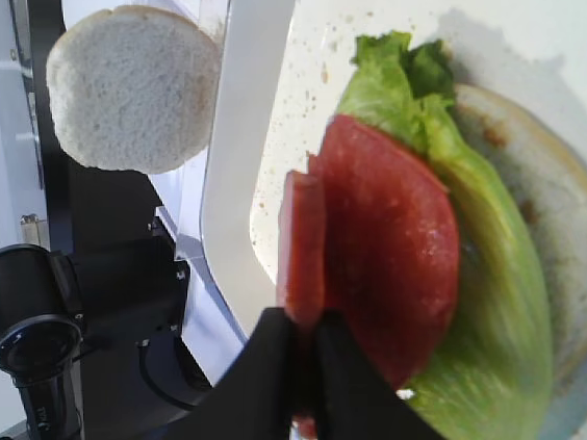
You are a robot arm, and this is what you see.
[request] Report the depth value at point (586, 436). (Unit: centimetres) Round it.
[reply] 13 centimetres
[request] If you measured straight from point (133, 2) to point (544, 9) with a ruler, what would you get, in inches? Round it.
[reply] 13 inches
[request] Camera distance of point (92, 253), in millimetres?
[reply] 454 millimetres
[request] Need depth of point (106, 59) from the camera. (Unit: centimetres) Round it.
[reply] 22 centimetres
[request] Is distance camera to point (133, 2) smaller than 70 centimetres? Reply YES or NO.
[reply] YES
